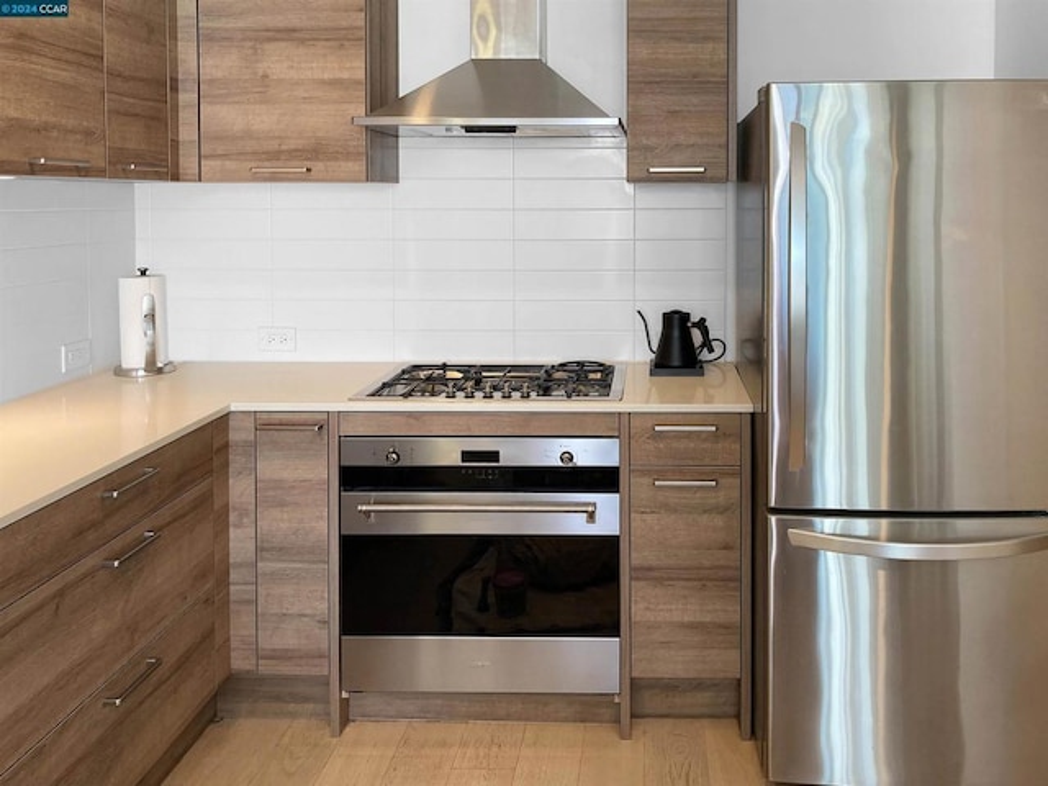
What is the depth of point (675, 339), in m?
4.348
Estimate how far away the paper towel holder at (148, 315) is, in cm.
431.6
